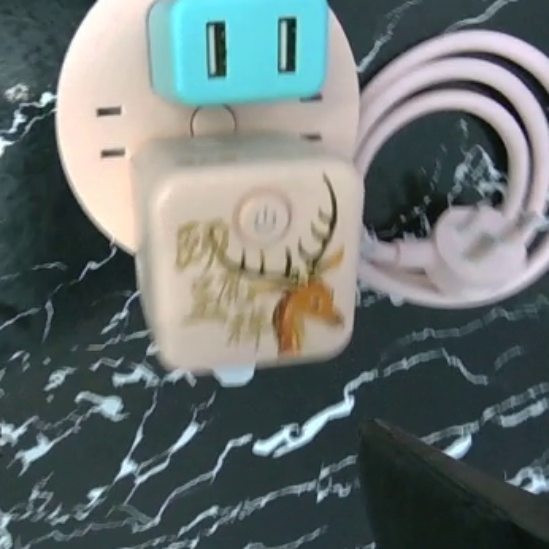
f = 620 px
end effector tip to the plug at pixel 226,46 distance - 9.5 cm
